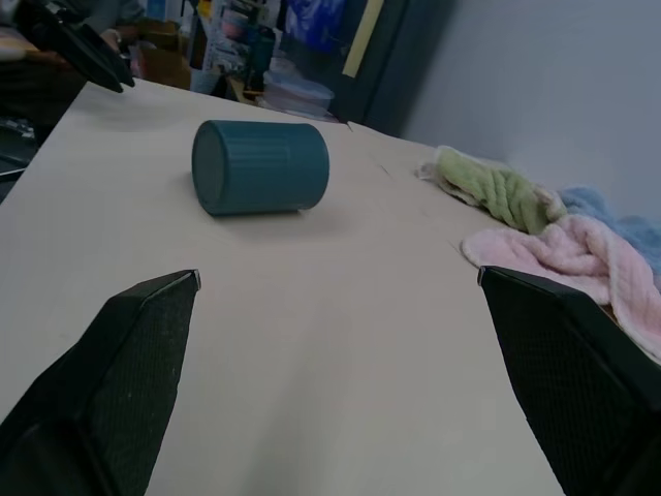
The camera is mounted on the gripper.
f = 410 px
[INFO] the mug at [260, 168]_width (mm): 75
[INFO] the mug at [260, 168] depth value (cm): 31.8
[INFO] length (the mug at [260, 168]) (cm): 11.9
